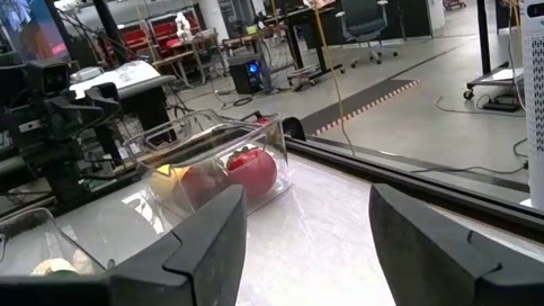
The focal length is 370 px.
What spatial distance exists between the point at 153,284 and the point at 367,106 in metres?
3.733

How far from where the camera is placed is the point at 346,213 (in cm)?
43.2

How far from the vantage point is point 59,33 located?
3.111ft

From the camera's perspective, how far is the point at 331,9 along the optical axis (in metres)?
5.214

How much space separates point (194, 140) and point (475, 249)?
2.650 ft

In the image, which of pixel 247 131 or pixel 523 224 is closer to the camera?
pixel 523 224

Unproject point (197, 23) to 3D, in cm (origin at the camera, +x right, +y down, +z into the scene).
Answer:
(-108.1, -189.2, 526.4)

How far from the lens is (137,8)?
4.904m

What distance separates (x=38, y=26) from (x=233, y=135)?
687 mm

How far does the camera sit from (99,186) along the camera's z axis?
2.374 feet

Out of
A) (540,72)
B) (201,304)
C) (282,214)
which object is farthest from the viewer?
(540,72)

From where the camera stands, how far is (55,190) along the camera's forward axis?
68.4 centimetres

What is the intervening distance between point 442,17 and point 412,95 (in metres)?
2.441

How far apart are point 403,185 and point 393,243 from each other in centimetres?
37.4

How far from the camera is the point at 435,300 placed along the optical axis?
7.0cm

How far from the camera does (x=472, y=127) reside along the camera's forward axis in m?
2.578

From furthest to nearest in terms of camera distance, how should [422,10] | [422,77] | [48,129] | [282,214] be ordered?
[422,10] > [422,77] > [48,129] > [282,214]

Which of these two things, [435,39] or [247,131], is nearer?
[247,131]

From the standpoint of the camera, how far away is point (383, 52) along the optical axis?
544.3 cm

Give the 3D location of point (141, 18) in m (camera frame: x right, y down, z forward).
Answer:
(-1.787, -1.840, 4.934)

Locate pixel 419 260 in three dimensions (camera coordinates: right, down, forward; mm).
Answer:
(30, 22, 76)

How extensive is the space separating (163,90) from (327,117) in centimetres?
254.8

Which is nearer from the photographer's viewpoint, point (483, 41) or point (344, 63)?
point (483, 41)
